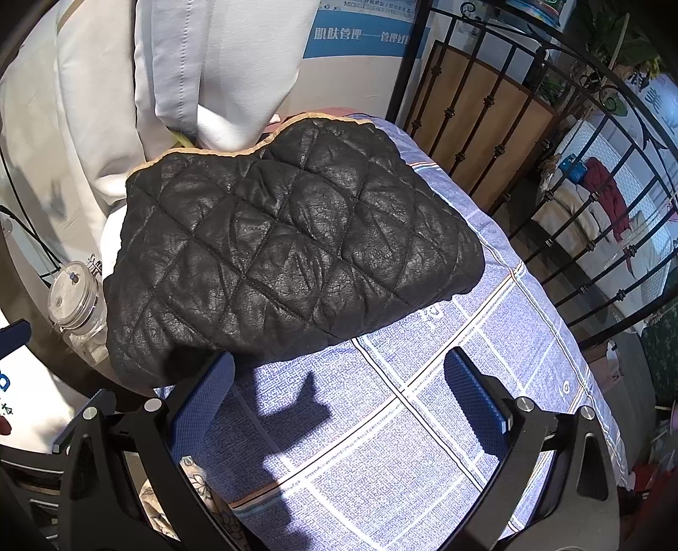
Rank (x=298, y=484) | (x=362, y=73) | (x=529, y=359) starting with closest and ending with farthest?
(x=298, y=484) < (x=529, y=359) < (x=362, y=73)

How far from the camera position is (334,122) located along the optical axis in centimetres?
28.1

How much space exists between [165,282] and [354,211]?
0.630ft

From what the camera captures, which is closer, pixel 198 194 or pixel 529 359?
pixel 198 194

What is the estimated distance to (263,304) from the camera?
0.684 ft

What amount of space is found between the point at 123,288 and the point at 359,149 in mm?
295

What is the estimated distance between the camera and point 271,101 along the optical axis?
0.300 m

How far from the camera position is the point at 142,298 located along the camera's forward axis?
0.594 feet

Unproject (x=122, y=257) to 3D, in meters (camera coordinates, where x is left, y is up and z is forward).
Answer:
(0.225, 0.017, 0.201)

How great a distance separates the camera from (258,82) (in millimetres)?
259

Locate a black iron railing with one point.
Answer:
(551,168)

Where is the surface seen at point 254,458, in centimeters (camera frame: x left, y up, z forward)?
(8.8, -19.5, 21.4)

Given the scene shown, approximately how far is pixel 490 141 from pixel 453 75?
264 mm

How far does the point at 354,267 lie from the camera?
23.8 centimetres

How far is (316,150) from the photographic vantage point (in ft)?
0.849

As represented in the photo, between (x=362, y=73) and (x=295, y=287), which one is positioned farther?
(x=362, y=73)

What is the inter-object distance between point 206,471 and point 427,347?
316 millimetres

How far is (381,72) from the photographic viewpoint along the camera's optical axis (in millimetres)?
724
